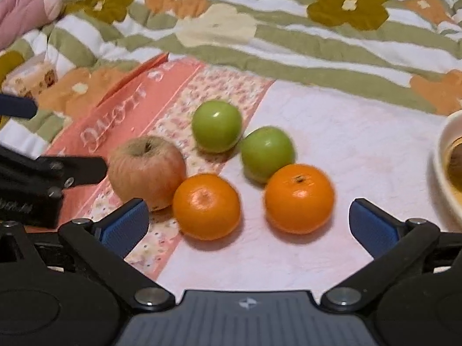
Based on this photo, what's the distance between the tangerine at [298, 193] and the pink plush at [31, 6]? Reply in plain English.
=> The Euclidean distance from the tangerine at [298, 193] to the pink plush at [31, 6] measures 101.3 cm.
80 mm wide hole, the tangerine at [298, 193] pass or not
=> Yes
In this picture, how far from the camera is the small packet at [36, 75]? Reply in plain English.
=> From the lens, the small packet at [36, 75] is about 72.0 cm away.
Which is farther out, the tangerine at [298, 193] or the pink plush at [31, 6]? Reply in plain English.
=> In terms of distance to the camera, between the tangerine at [298, 193] and the pink plush at [31, 6] the larger belongs to the pink plush.
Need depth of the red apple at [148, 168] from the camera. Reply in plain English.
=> The z-distance from the camera to the red apple at [148, 168] is 26.4 cm.
